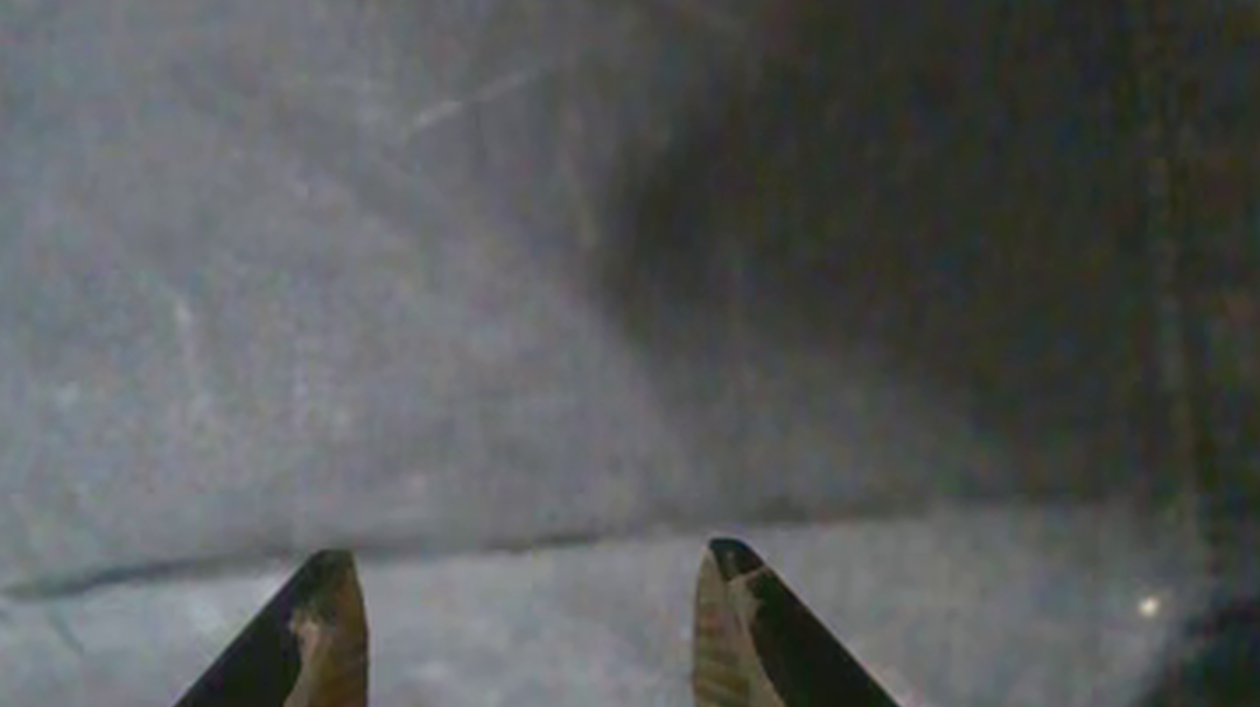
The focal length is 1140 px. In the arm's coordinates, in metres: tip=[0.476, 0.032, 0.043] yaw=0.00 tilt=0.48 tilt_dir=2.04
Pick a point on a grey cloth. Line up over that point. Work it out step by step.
Grey cloth: pixel (449, 85)
Where the gripper would land: (614, 496)
Gap right in the image: about -0.022 m
Gap up in the image: about 0.052 m
Image right, in the arm's axes = (cos(yaw), sin(yaw)) = (cos(0.00), sin(0.00)) = (1.000, 0.000)
Image up, in the arm's axes = (-sin(yaw), cos(yaw)) = (0.000, 1.000)
Move = gap right * image right + gap up * image up = -0.022 * (1.000, 0.000) + 0.052 * (0.000, 1.000) = (-0.022, 0.052) m
Goal = tip + move = (0.476, 0.032) + (-0.022, 0.052) = (0.454, 0.084) m
Distance to move = sqrt((-0.022)^2 + 0.052^2) = 0.056 m
Lined up already (within 0.02 m)? 0.056 >= 0.02, so no
